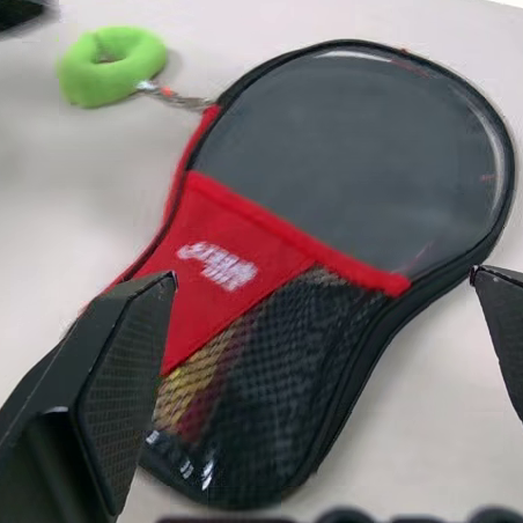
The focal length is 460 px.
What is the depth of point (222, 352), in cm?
19.9
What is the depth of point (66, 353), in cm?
6.6
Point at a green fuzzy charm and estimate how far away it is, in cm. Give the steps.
Location: (102, 68)
Opposite edges: (59, 80), (164, 48)
Span in pixels = √((164 − 59)² + (80 − 48)²) = 110 px
Actual span ≈ 7.5 cm
Depth = focal length × actual span / span in pixels = 460 × 7.5 / 110 = 31.4 cm
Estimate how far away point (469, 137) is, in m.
0.287
